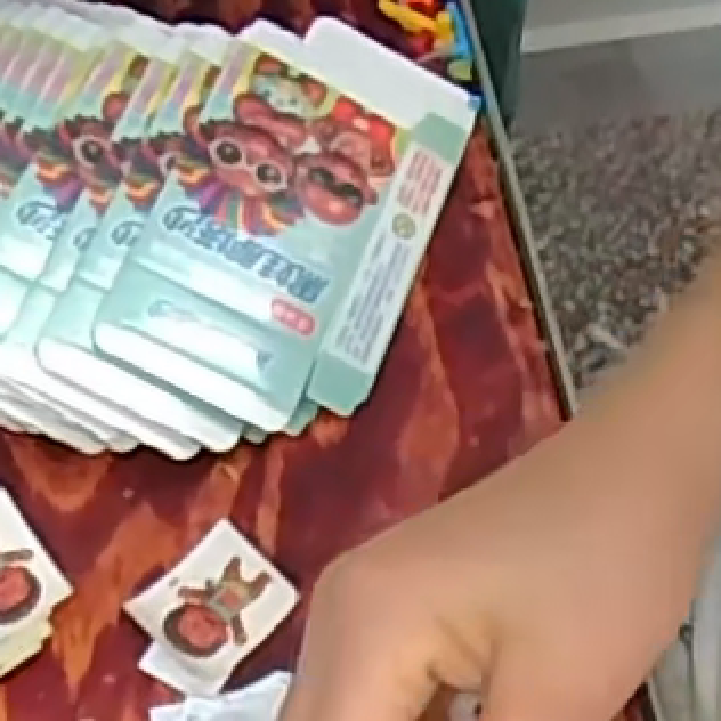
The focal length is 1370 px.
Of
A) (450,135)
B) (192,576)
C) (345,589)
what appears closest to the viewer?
(345,589)

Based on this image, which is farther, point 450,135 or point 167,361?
point 450,135

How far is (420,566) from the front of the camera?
0.943 feet

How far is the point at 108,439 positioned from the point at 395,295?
10.3 centimetres

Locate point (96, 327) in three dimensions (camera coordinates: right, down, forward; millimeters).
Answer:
(-76, -10, 394)

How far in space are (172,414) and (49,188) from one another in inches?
3.09

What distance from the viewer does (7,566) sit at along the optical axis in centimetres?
39.6

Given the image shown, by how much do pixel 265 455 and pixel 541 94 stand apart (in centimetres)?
80.1

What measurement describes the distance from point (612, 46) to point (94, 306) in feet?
2.700

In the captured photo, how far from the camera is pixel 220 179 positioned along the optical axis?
426 millimetres

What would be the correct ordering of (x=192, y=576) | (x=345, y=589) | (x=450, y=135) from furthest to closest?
1. (x=450, y=135)
2. (x=192, y=576)
3. (x=345, y=589)

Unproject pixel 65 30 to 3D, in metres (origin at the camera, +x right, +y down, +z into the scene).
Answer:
(-0.094, -0.105, 0.437)

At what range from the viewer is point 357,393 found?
423mm

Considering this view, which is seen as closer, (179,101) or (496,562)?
(496,562)

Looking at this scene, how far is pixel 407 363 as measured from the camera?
1.408 feet

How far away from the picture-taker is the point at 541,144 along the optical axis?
1.197 metres

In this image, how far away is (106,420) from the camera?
0.396 m

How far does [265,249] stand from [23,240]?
7.2 centimetres

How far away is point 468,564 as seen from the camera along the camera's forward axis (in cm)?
28.7

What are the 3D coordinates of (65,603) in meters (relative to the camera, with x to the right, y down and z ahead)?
(-0.084, 0.069, 0.392)

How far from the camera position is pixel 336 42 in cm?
46.4

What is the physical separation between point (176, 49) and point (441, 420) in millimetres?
148
